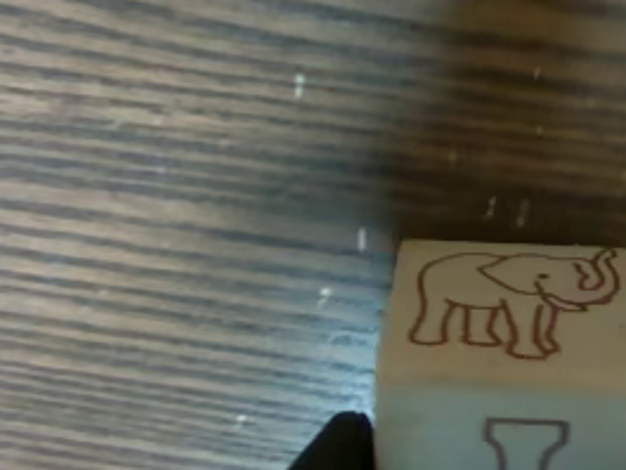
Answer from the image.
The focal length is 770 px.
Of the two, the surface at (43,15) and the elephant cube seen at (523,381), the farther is the surface at (43,15).
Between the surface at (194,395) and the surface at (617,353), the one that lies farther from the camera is the surface at (194,395).
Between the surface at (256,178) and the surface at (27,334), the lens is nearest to the surface at (256,178).
